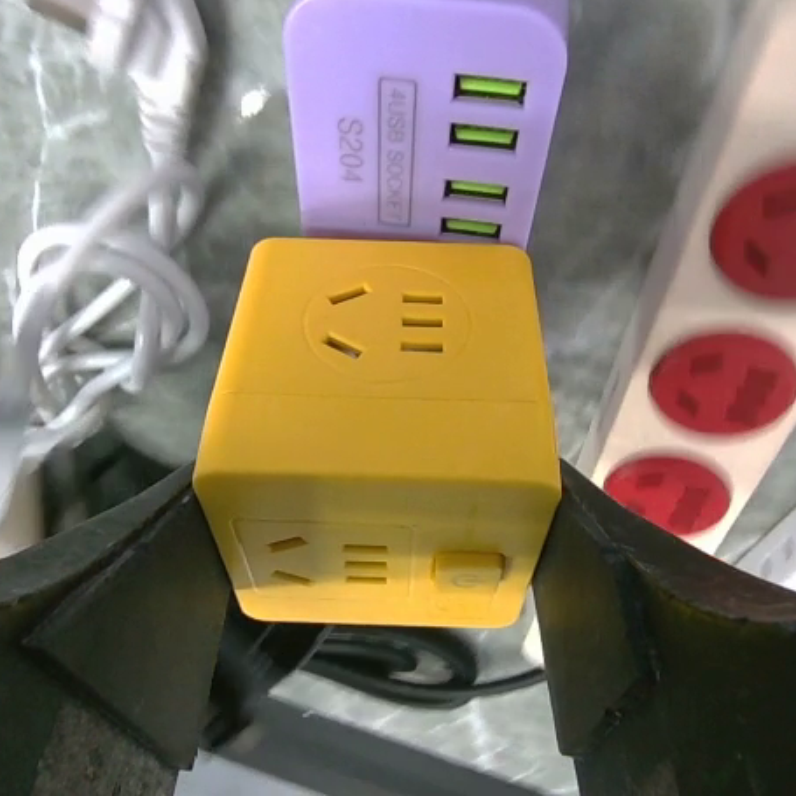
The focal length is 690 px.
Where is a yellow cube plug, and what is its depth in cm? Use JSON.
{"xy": [377, 429], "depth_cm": 11.1}
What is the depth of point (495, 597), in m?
0.128
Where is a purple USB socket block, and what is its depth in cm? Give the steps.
Location: (429, 79)
Edges: (288, 90), (559, 103)
Size in pixels = sqrt((559 - 288)^2 + (103 - 90)^2) = 271 px
Real size: about 4.9 cm
Depth = focal length * real size / size in pixels = 690 * 4.9 / 271 = 12.5 cm
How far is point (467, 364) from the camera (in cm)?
12.0
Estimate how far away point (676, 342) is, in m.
0.177
